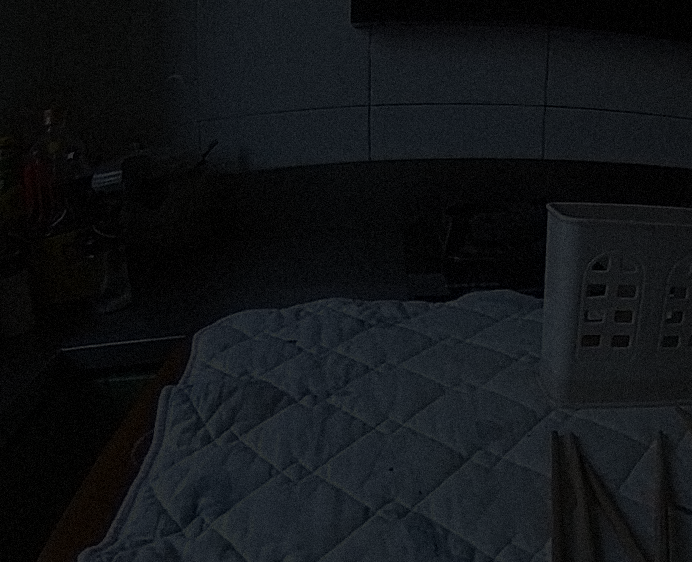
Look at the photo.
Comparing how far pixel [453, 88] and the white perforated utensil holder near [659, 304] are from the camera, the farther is pixel [453, 88].
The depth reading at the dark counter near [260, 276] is 35.6 inches.
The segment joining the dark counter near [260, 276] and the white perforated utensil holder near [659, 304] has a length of 23.9 inches.
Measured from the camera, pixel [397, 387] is 19.1 inches away.
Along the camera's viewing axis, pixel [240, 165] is 47.3 inches out.
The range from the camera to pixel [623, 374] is 16.6 inches.
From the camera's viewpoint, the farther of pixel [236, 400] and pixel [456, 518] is pixel [236, 400].
